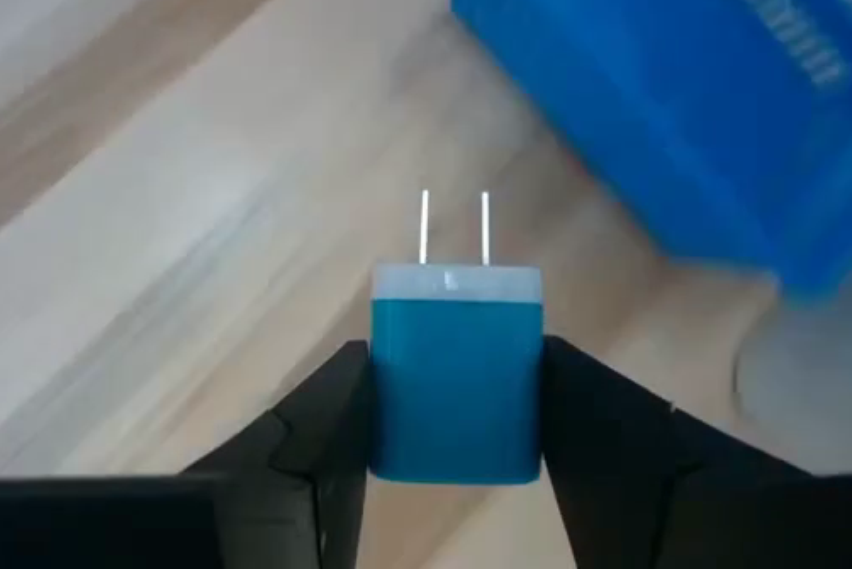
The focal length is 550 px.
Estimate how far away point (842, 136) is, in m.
0.192
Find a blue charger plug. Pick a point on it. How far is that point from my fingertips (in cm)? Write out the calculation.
Where the fingertips would meet: at (459, 365), depth ≈ 11.0 cm
Blue charger plug: at (459, 313), depth ≈ 9.4 cm
Ahead = object depth - fingertip depth = 9.4 - 11.0 = -1.6 cm
Right of the fingertips ≈ -0.1 cm
Down from the fingertips ≈ -1.2 cm
Distance = √(ahead² + right² + down²) = √((-1.6)² + (-0.1)² + (-1.2)²) = 2.0 cm
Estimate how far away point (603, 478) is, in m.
0.073
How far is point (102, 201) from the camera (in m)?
0.176
